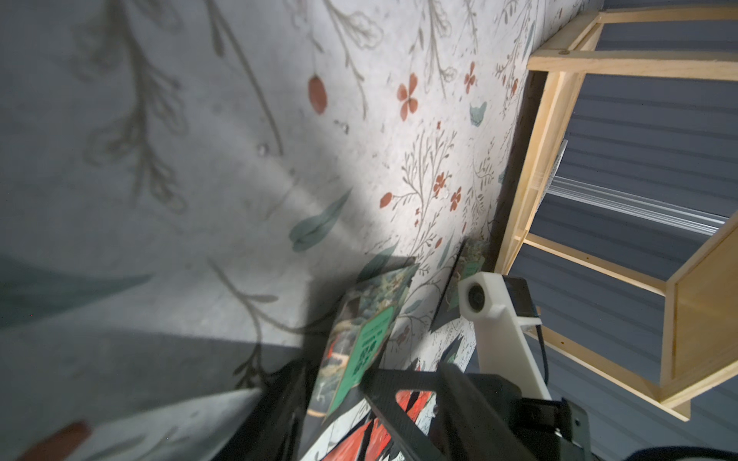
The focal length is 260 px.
Which of these two is further from the camera: point (307, 216), point (449, 106)?
1) point (307, 216)
2) point (449, 106)
Answer: 2)
Determine whether point (595, 280) is positioned farther from the camera than point (460, 29).
1) Yes
2) No
Answer: 1)
how far is point (460, 29) from point (316, 438) in real life
1) 28 centimeters
2) 19 centimeters
Answer: 2)
What distance is point (572, 59) from the camera at?
1) 35 centimeters
2) 18 centimeters
Answer: 2)
What's the depth of point (316, 438) in this frame?
1) 7 centimeters
2) 13 centimeters
Answer: 2)
Quick one: depth of point (188, 397)?
1) 13 centimeters
2) 7 centimeters
Answer: 2)
Estimate the real-world distance between point (307, 216) and point (449, 106).
1) 9 centimeters
2) 6 centimeters
Answer: 1)
how far is it point (188, 397) to point (572, 59)
1) 13 centimeters
2) 27 centimeters
Answer: 2)
